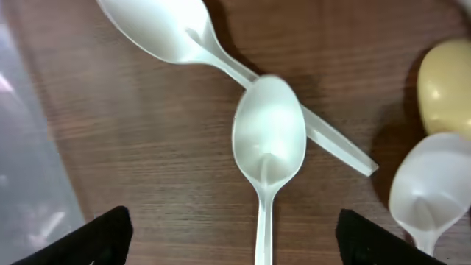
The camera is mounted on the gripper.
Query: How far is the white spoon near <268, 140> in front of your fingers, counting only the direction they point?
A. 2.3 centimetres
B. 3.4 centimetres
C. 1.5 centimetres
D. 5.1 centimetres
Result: B
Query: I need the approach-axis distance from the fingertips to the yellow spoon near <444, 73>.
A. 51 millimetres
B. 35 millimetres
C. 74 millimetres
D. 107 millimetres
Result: B
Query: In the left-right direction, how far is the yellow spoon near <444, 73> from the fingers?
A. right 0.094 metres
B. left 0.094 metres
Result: A
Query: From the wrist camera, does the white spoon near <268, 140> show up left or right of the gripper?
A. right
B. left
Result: A
